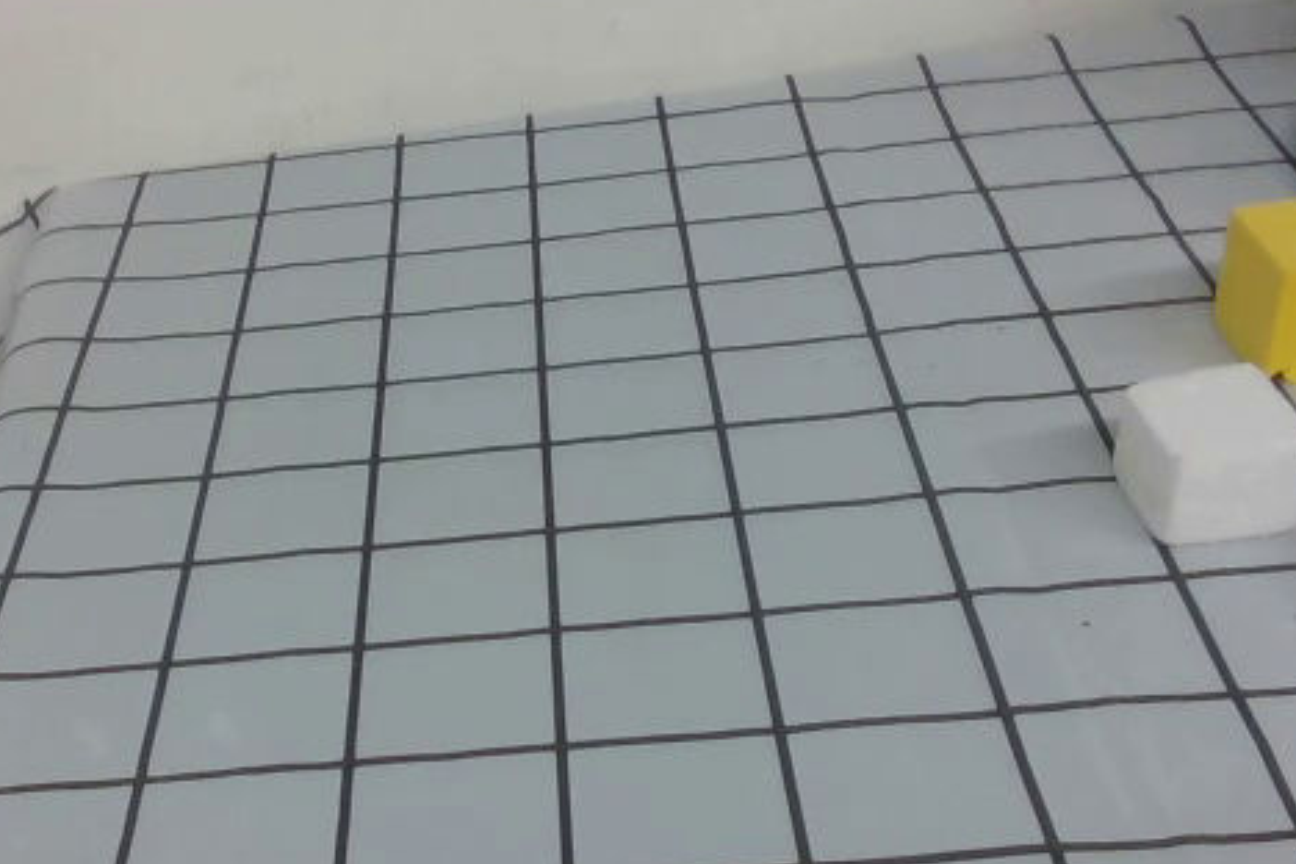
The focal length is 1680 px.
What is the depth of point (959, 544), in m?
0.410
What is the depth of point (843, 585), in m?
0.403
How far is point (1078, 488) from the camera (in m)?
0.420
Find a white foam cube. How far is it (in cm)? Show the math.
Location: (1214, 452)
Opposite edges: (1201, 372), (1225, 539)
Size in the image = sqrt((1225 - 1201)^2 + (539 - 372)^2) = 169 px
Actual size: about 4.1 cm
Distance from the camera = focal length * actual size / size in the image = 1680 * 4.1 / 169 = 40.8 cm
